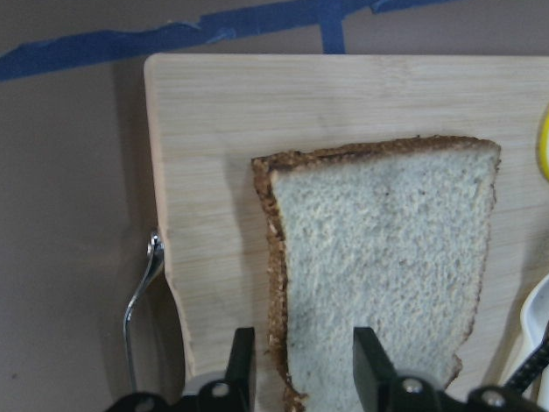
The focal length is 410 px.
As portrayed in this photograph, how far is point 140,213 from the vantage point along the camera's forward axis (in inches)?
6.19

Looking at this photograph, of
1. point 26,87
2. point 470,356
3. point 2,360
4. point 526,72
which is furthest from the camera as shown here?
point 470,356

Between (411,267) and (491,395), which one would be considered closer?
(491,395)

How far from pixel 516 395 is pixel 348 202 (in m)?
0.08

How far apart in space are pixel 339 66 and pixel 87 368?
0.16 metres

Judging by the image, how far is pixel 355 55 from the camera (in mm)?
158

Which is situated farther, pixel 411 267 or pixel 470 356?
pixel 470 356

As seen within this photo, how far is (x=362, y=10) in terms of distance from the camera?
16.5cm

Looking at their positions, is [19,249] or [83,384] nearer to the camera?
[19,249]

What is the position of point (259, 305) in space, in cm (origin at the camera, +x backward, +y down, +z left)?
(-17.0, 4.1, 0.6)

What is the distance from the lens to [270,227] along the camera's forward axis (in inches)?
5.97

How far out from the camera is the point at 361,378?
143 mm

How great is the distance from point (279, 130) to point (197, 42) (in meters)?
0.04

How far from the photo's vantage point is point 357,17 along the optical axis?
0.17 meters

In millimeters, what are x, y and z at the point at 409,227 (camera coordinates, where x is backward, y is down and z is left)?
(-169, 9, -56)

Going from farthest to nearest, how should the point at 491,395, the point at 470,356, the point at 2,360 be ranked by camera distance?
1. the point at 470,356
2. the point at 2,360
3. the point at 491,395

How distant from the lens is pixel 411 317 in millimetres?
183

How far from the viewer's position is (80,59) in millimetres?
137

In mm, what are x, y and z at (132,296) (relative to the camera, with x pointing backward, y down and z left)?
(-165, 37, 57)

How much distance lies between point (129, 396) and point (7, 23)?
11.9 centimetres

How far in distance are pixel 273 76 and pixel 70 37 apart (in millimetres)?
69

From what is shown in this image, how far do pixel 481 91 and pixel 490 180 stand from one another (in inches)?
1.59

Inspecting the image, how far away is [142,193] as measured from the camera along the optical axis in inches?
6.12
